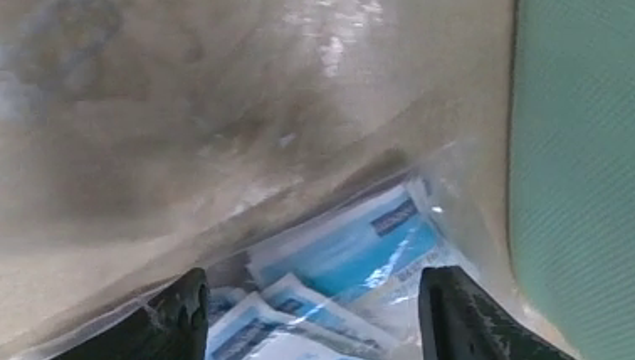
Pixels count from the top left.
Depth of the surface at (531, 120) from the viewer? Answer in mm. 163 millimeters
Compared with the surface at (444, 254), is the surface at (451, 22) closer to the camera? Yes
Give the depth of the surface at (219, 44) relative to the camera. Answer in mm. 141 millimeters
